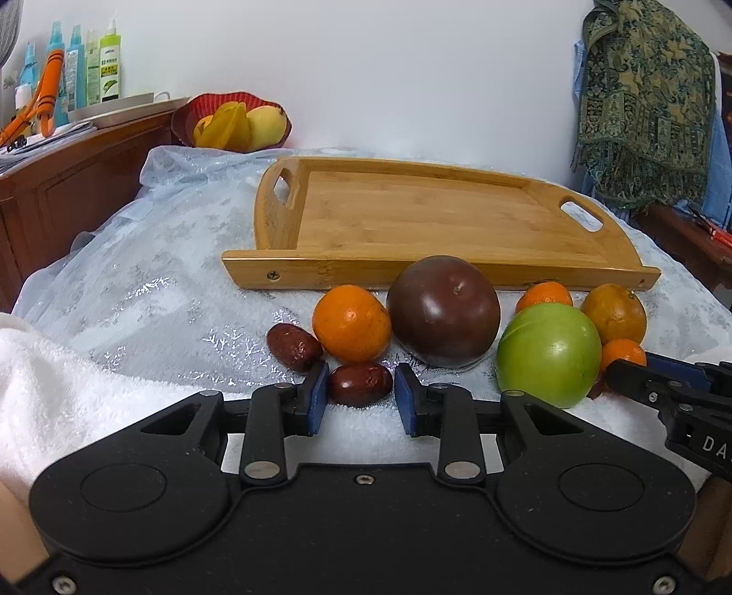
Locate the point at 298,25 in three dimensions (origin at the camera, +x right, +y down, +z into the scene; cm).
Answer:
(-13.7, -54.7, 54.8)

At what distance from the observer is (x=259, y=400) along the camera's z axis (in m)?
0.093

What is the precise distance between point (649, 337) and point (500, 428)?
230mm

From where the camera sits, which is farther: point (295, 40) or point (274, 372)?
point (295, 40)

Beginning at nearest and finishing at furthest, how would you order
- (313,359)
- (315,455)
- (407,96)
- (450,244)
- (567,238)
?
(315,455) → (313,359) → (450,244) → (567,238) → (407,96)

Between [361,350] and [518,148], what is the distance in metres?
0.785

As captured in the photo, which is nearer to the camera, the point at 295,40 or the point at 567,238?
the point at 567,238

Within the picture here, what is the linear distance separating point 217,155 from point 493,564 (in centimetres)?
49.6

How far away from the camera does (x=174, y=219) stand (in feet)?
0.998

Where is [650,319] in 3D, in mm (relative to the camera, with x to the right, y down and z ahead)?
(258, 28, 226)

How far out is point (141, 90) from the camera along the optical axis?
566mm

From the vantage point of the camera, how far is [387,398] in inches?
5.91

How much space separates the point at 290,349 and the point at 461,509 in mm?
125

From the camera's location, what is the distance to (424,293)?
170 mm

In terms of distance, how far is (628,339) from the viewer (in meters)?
0.166

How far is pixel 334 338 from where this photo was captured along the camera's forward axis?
162mm

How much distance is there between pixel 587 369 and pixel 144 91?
2.959 feet

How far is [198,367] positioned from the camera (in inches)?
6.36

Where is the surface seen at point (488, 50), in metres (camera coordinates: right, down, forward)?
(0.280, -0.538, 0.597)

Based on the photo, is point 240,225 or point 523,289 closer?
point 523,289

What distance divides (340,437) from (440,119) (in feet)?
2.411

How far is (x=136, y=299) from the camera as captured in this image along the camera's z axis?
8.00 inches

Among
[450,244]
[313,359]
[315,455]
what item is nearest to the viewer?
[315,455]
